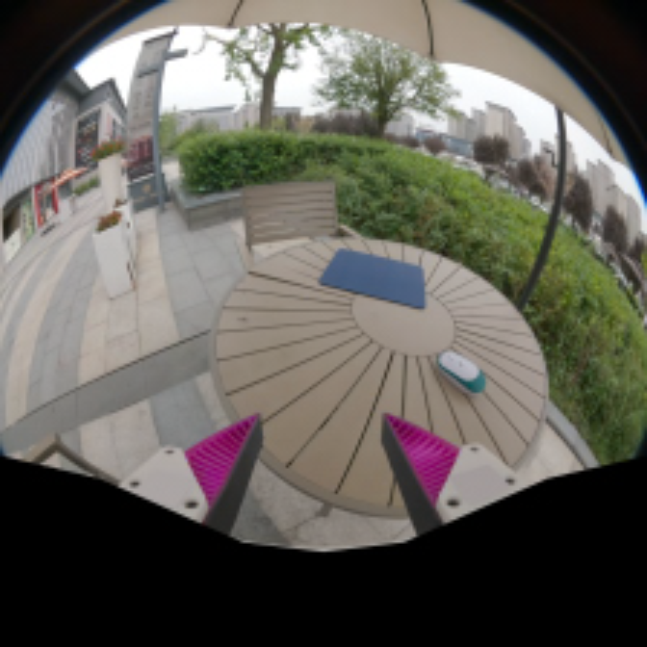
Q1. Point to a hedge, then give the depth in feet. If something is missing from the image, reply "n/a".
A1. (434, 189), 7.0 ft

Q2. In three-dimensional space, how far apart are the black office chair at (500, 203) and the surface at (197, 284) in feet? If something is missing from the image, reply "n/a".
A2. n/a

Q3. Give the depth of the surface at (137, 388) relative to the camera. Report lengths in feet.
A3. 3.6 ft

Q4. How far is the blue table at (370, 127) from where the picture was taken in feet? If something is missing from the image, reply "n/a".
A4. n/a

Q5. Find the depth of the mouse at (463, 368). Report lengths in feet. If something is missing from the image, reply "n/a".
A5. 1.3 ft

Q6. Point to a round slatted table, then give the depth in feet. If something is missing from the image, reply "n/a".
A6. (304, 362), 1.4 ft

